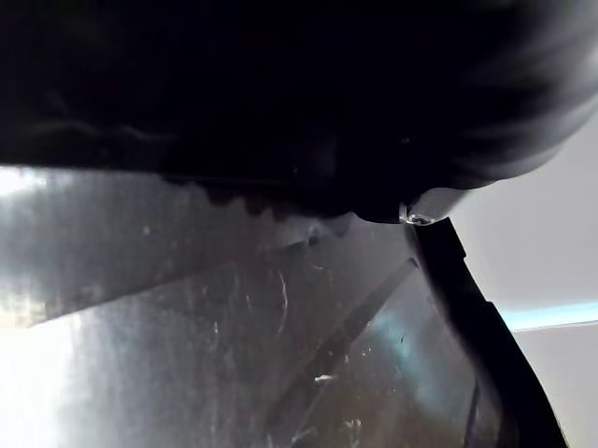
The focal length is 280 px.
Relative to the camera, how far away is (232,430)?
0.223 ft

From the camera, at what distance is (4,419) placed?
0.042m

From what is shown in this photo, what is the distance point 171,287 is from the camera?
64 mm

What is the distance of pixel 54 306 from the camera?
0.050 meters

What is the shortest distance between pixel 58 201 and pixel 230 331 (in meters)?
0.045

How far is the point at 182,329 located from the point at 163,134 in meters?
0.045

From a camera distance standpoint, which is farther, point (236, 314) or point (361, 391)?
point (361, 391)

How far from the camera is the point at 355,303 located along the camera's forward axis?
4.53 inches

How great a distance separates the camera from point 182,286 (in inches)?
2.60

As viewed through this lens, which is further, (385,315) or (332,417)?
(385,315)

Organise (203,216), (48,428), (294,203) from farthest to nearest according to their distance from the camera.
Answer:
(294,203) > (203,216) > (48,428)

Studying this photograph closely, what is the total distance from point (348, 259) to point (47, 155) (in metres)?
0.093

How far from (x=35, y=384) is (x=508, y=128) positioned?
0.103m

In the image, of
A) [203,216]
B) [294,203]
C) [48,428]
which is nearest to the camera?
[48,428]

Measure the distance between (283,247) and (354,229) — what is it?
0.138 feet

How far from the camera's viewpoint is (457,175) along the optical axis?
0.266ft

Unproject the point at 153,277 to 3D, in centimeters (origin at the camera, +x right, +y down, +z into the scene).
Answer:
(-3.3, 1.0, 6.2)

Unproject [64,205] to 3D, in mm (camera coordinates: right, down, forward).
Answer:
(-45, -5, 53)

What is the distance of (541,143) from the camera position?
0.066 m

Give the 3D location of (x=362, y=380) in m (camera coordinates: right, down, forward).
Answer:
(0.021, 0.054, 0.105)

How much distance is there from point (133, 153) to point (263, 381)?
0.214ft

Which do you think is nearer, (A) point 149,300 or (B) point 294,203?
(A) point 149,300

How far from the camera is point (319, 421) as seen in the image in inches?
3.41
